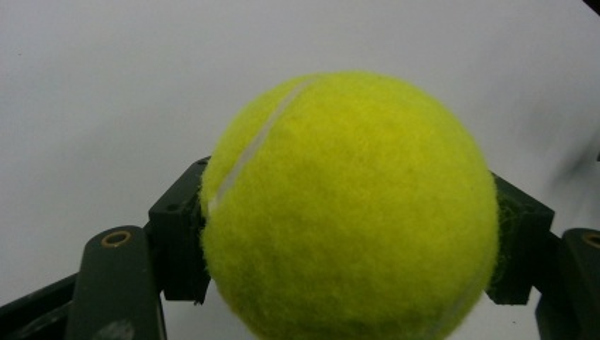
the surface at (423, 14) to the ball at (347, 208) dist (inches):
10.3
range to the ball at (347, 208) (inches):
2.3
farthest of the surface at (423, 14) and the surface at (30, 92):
surface at (423, 14)
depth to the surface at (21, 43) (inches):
6.4
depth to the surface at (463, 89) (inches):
9.5
